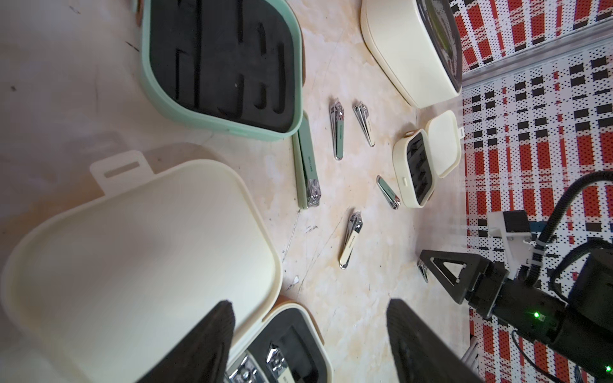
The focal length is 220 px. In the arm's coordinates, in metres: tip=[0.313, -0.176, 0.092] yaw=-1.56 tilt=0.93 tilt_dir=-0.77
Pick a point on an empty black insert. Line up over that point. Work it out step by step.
Empty black insert: pixel (228, 60)
Going straight down, the gripper lands at: (234, 278)
Gap right in the picture ≈ -0.017 m
Gap up in the picture ≈ 0.138 m
Picture right, in the arm's axes = (cos(yaw), sin(yaw)) = (cos(-1.56), sin(-1.56)) = (0.011, -1.000)
Picture up, in the arm's axes = (-sin(yaw), cos(yaw)) = (1.000, 0.011)
Move = gap right × picture right + gap up × picture up = -0.017 × (0.011, -1.000) + 0.138 × (1.000, 0.011) = (0.138, 0.019) m
New position = tip + move = (0.313, -0.176) + (0.138, 0.019) = (0.451, -0.157) m
Length of the move = √(0.138² + 0.019²) = 0.139 m
Lined up before moving (within 0.02 m)? 0.139 ≥ 0.02, so no
